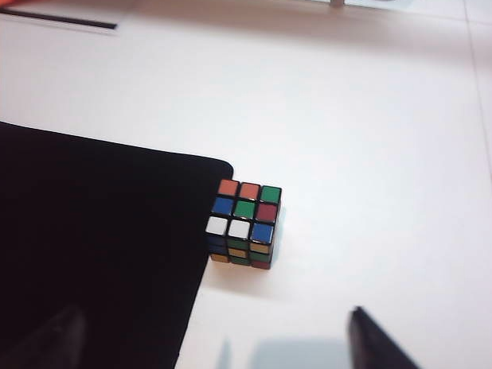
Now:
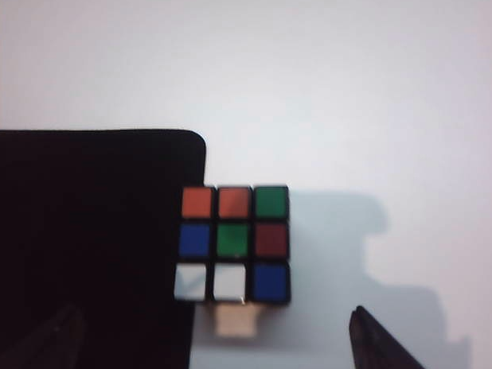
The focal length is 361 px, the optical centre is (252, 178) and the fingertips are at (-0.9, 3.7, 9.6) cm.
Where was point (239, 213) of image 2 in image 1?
[251, 196]
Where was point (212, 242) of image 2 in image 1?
[232, 208]
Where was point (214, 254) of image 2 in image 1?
[233, 214]
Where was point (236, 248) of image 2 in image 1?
[246, 213]
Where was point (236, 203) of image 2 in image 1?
[250, 191]
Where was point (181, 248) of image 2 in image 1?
[214, 208]
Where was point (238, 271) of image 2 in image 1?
[245, 224]
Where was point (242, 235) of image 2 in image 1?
[251, 207]
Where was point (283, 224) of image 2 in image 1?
[275, 205]
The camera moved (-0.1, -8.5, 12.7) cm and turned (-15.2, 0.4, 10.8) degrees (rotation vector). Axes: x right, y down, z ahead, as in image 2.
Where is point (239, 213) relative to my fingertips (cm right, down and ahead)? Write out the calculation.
Match in image 1: (251, 196)
Lens distortion: small
Without the rotation = (251, 196) rotated by (15.2, -0.4, -10.8) degrees = (243, 100)
Parallax in y = 100 - 213 = -113 px
Pixels from centre = 100 - 178 = -78 px
Depth = (focal length × move down - pixels from centre × move ahead) / parallax = (361 × (-8.5) - (-78) × 12.7) / (-113) = (-3068.5 - (-990.6)) / (-113) = -2077.9 / (-113) = 18.4 cm
Right of the camera = (x - centre x) × depth / focal length = (239 - 252) × 18.4 / 361 = -0.7 cm
Down from the camera = (y - centre y) × depth / focal length = (213 - 178) × 18.4 / 361 = 1.8 cm
Offset = (right, down, depth) - fingertips = (-0.7, 1.8, 18.4) - (-0.9, 3.7, 9.6) = (0.2, -1.9, 8.8) cm
Between the fingers? no
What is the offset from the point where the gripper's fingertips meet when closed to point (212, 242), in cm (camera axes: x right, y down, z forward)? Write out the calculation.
Match in image 1: (232, 208)
Lens distortion: small
Without the rotation = (232, 208) rotated by (15.2, -0.4, -10.8) degrees = (226, 116)
Parallax in y = 116 - 242 = -126 px
Pixels from centre = 116 - 178 = -62 px
Depth = (focal length × move down - pixels from centre × move ahead) / parallax = (361 × (-8.5) - (-62) × 12.7) / (-126) = (-3068.5 - (-787.4)) / (-126) = -2281.1 / (-126) = 18.1 cm
Right of the camera = (x - centre x) × depth / focal length = (212 - 252) × 18.1 / 361 = -2.0 cm
Down from the camera = (y - centre y) × depth / focal length = (242 - 178) × 18.1 / 361 = 3.2 cm
Offset = (right, down, depth) - fingertips = (-2.0, 3.2, 18.1) - (-0.9, 3.7, 9.6) = (-1.1, -0.5, 8.5) cm
Between the fingers? no
